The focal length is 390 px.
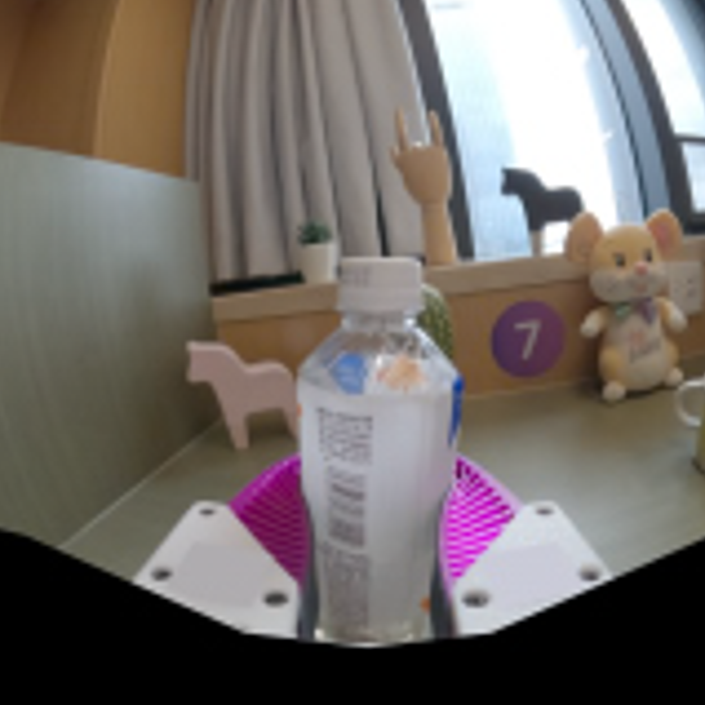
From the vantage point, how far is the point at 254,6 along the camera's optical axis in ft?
2.352

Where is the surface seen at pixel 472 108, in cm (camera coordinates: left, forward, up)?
(-37.4, 99.6, 75.1)

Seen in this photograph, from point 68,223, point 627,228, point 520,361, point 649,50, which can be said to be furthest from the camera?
point 649,50

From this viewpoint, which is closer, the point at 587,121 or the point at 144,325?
the point at 144,325

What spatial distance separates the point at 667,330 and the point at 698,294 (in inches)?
6.25

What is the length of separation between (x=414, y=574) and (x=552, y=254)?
51.2cm

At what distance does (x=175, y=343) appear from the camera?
0.527 metres

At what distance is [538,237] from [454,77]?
0.796 meters

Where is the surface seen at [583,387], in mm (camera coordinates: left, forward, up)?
(-342, 508, -64)

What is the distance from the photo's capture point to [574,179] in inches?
39.59

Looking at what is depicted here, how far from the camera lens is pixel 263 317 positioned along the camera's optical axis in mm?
618

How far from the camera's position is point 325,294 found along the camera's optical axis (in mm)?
585

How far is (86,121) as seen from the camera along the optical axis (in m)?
0.589

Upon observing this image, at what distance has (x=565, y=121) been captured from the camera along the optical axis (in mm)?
957

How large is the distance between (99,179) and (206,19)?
96.8 cm

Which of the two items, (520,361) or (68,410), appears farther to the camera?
(520,361)

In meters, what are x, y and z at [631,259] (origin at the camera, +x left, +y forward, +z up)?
(-0.359, 0.393, 0.106)

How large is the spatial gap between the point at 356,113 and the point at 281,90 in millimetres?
198

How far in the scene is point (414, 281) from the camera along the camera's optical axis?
0.355 feet

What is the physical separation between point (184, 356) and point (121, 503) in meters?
0.250

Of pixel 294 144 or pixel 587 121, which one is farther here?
pixel 587 121

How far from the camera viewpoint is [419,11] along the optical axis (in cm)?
82.7

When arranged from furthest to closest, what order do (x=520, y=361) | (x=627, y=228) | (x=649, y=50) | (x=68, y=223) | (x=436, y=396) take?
(x=649, y=50) → (x=520, y=361) → (x=627, y=228) → (x=68, y=223) → (x=436, y=396)
